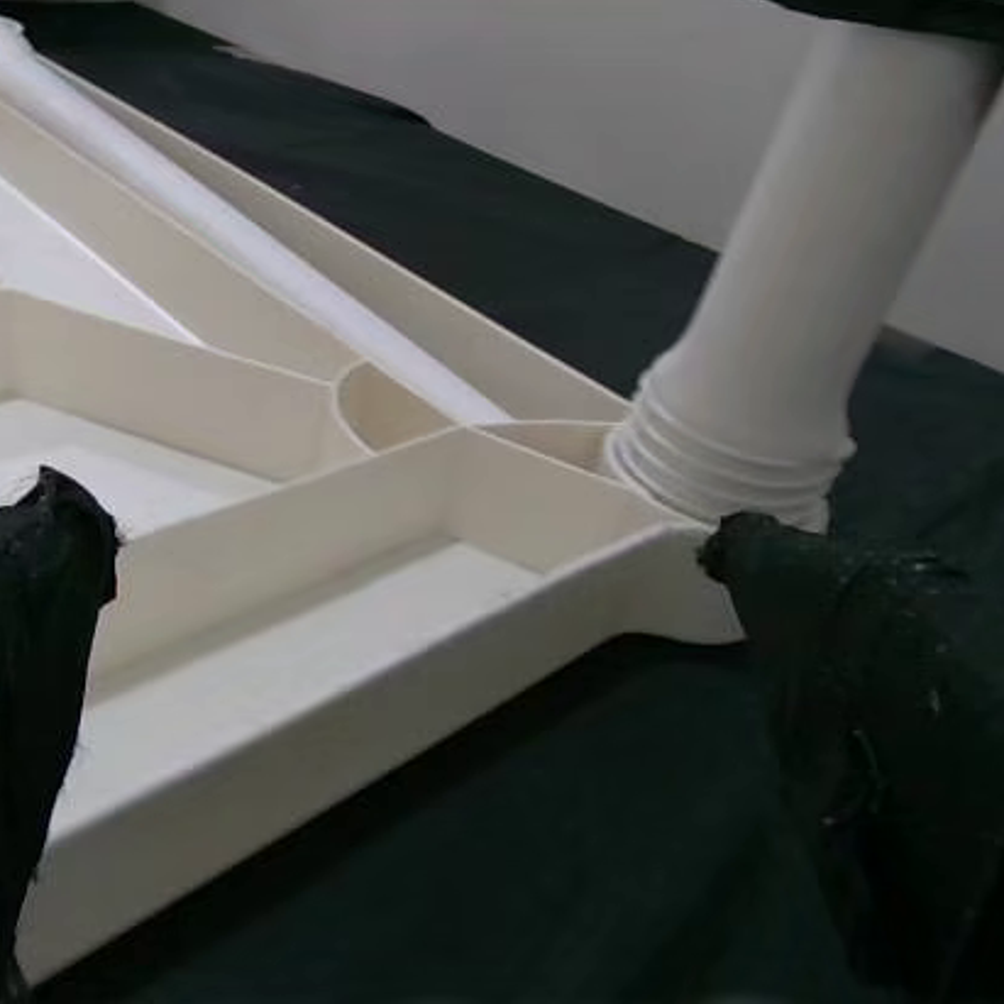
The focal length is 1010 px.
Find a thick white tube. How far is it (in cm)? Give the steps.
Location: (824, 208)
Edge pixels: (702, 516), (896, 33)
Size in the image = sqrt((896 - 702)**2 + (516 - 33)**2) = 521 px
Real size ~ 11.9 cm
Depth = focal length * real size / size in the image = 1010 * 11.9 / 521 = 23.1 cm
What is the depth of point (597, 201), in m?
0.65
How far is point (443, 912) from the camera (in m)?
0.19
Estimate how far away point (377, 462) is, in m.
0.23
